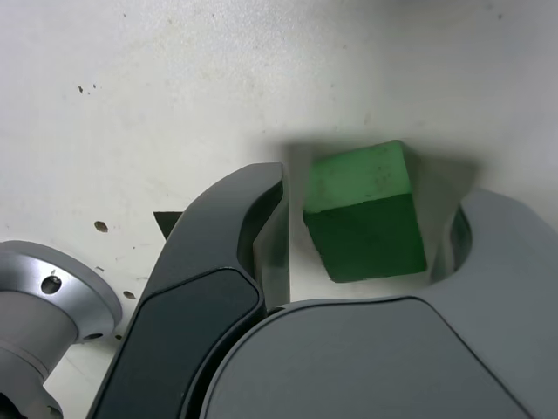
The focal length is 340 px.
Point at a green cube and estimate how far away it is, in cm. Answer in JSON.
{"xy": [359, 209], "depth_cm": 11.9}
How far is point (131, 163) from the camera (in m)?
0.175
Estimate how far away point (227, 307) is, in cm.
6.7
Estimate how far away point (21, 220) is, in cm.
21.7
